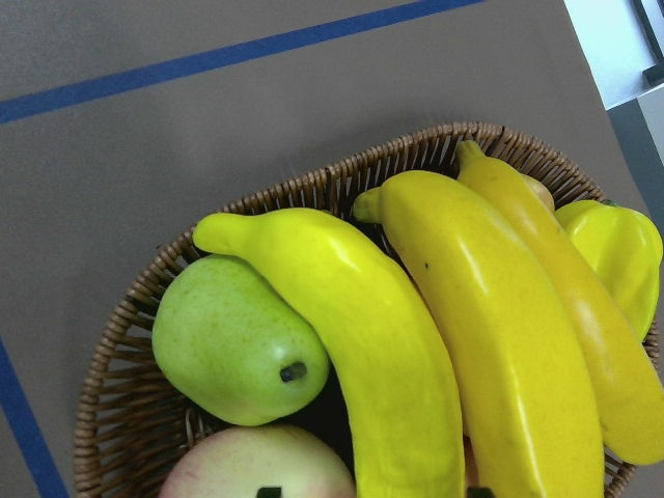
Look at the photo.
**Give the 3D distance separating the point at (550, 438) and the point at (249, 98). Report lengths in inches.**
Best guess: 8.3 in.

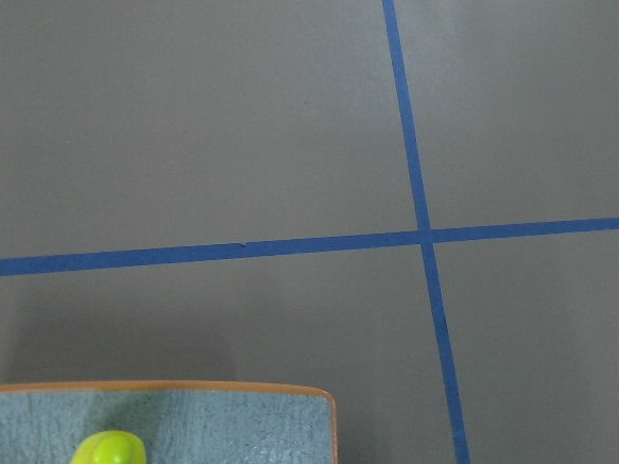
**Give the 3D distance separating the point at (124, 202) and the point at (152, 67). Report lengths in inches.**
Best guess: 3.8 in.

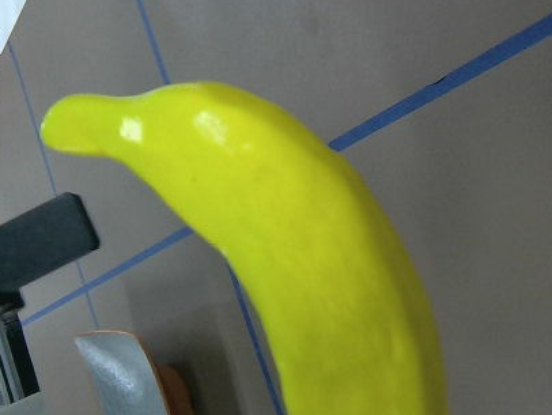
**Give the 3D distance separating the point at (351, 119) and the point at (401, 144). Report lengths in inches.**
Best guess: 1.9 in.

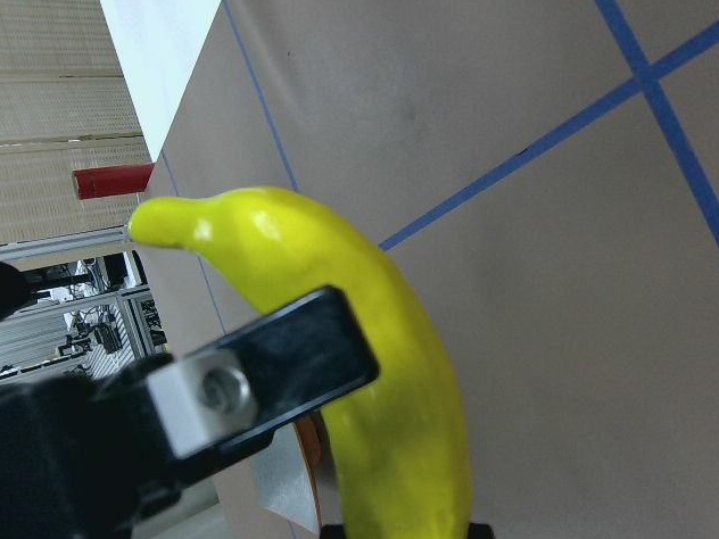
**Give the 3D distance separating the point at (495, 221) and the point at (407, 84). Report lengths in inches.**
Best guess: 5.7 in.

